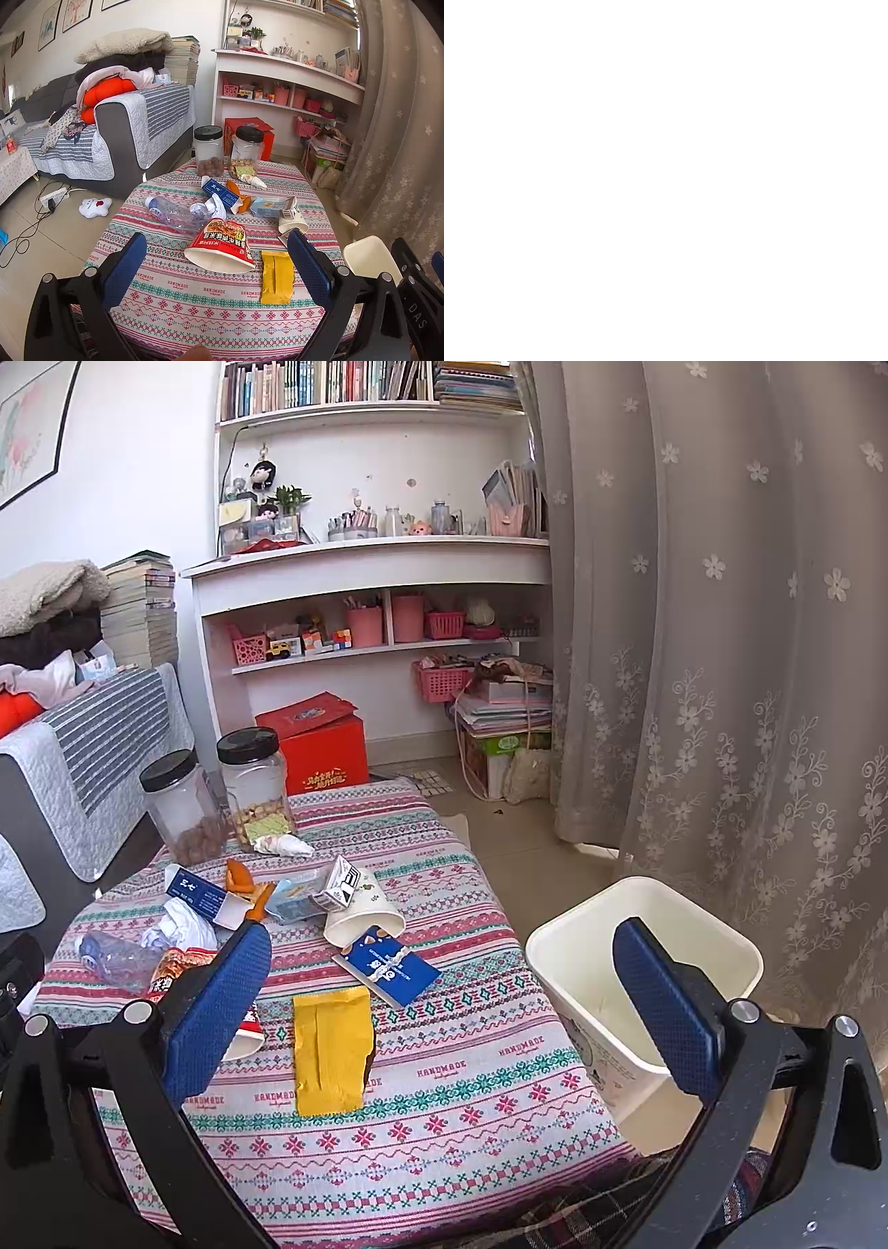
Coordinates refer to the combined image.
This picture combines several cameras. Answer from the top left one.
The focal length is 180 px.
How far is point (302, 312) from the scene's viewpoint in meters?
0.25

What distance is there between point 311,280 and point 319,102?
1.32 m

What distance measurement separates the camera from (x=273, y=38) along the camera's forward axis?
0.95 metres

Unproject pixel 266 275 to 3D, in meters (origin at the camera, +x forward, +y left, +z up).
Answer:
(0.314, -0.092, -0.190)

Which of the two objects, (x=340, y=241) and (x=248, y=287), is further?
(x=340, y=241)

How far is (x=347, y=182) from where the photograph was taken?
83.0 centimetres

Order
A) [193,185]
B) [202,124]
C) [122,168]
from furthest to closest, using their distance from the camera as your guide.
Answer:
1. [202,124]
2. [122,168]
3. [193,185]

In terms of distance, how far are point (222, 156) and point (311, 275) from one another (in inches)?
20.60

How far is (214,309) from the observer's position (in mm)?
256

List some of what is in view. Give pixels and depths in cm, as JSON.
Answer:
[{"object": "tipped red noodle cup", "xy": [220, 245], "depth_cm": 29.2}, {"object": "flat yellow wrapper", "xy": [275, 277], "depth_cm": 30.2}, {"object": "patterned tablecloth", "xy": [174, 286], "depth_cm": 28.8}]

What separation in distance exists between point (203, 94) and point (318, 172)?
1.01m

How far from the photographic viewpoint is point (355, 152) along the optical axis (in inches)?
32.09

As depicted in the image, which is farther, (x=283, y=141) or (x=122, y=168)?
(x=283, y=141)

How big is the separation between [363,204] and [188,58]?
1324 millimetres

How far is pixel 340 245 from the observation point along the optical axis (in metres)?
0.69

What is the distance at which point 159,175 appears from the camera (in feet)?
2.89

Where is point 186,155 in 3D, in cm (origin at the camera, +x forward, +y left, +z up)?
(127.5, 25.9, 18.3)

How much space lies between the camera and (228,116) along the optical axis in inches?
52.67
